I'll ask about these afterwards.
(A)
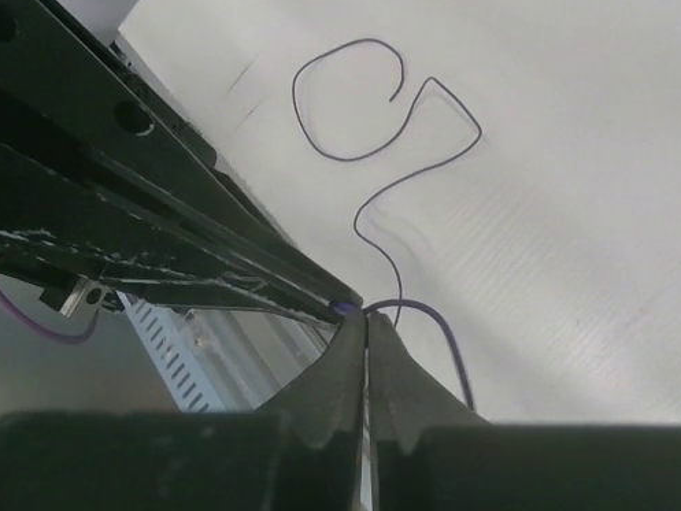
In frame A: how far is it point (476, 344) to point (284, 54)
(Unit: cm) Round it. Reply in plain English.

approx 31 cm

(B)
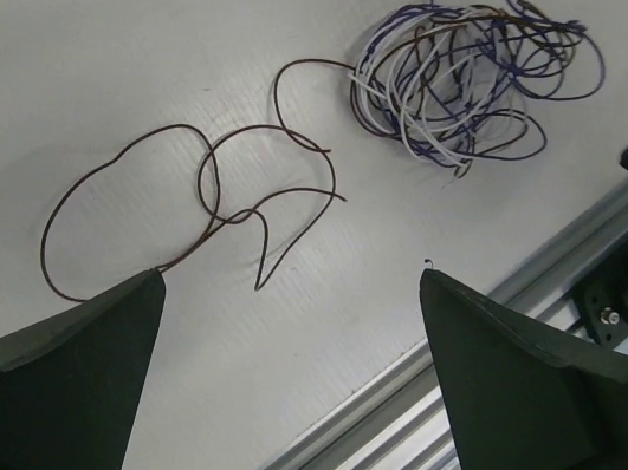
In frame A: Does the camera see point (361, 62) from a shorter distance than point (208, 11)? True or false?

True

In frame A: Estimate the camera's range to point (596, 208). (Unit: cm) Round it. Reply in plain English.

Approximately 32 cm.

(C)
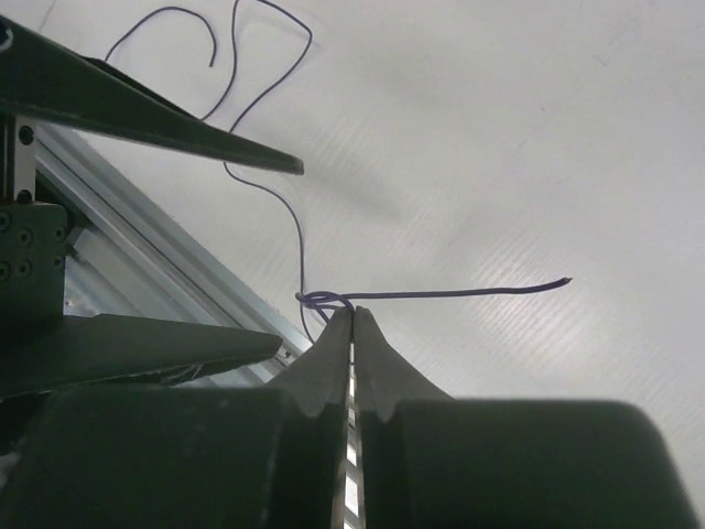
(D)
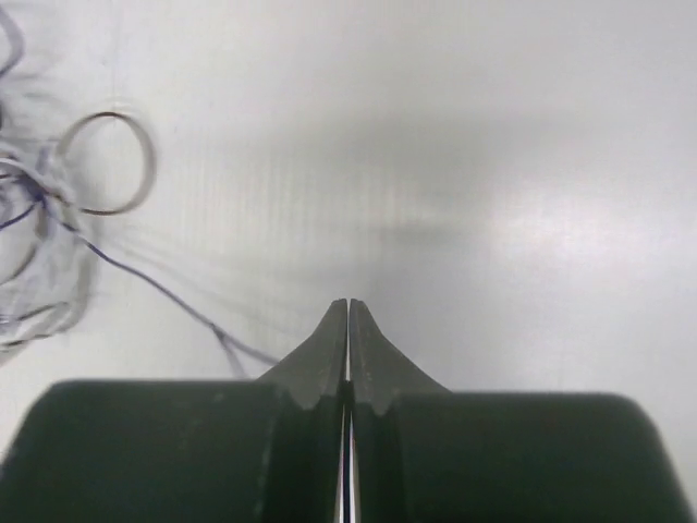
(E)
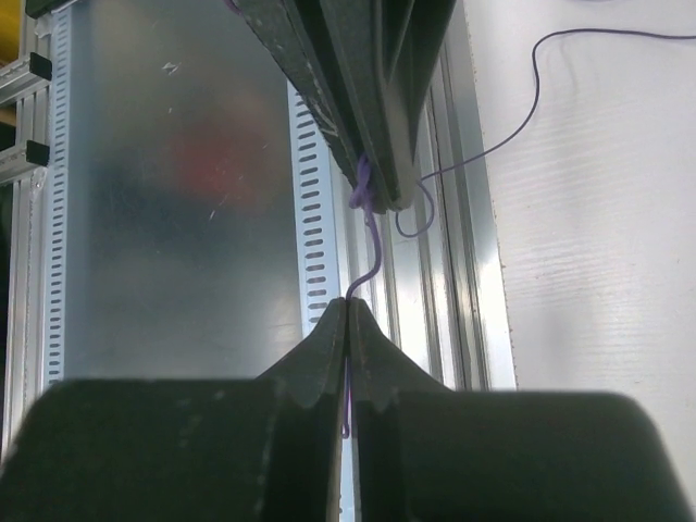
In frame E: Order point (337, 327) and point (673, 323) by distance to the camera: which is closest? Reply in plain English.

Point (337, 327), it seems.

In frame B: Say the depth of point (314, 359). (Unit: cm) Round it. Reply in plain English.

The depth is 31 cm.

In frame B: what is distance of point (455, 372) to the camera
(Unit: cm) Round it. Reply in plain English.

The depth is 12 cm.

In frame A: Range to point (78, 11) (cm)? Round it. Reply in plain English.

Estimated at 63 cm.

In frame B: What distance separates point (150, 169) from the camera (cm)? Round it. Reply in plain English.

About 26 cm from the camera.

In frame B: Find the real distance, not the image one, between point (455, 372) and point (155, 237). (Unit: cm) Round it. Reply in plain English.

I get 19 cm.

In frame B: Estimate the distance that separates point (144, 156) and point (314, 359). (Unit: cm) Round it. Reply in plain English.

About 17 cm apart.

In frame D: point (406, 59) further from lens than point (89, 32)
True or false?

False

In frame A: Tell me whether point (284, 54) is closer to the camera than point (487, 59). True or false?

False

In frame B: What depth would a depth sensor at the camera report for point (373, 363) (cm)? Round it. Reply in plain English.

Maybe 33 cm.

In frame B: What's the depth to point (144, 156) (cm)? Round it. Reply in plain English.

I'd estimate 25 cm.

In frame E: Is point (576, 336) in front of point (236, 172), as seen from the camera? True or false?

True

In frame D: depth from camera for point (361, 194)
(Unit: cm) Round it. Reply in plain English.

It's about 18 cm away.

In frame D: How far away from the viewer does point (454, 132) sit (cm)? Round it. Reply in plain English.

About 17 cm from the camera.

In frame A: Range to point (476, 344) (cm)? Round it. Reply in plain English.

About 34 cm from the camera.

